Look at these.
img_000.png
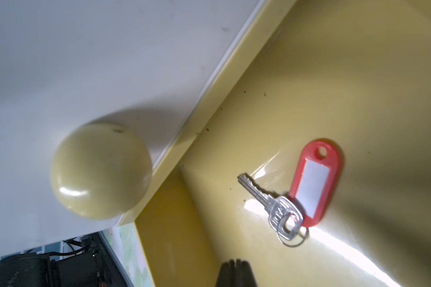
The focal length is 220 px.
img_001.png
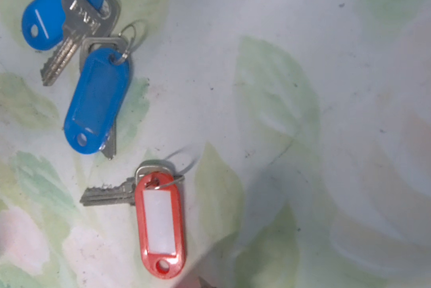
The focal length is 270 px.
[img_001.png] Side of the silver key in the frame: left.
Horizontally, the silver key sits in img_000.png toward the right.
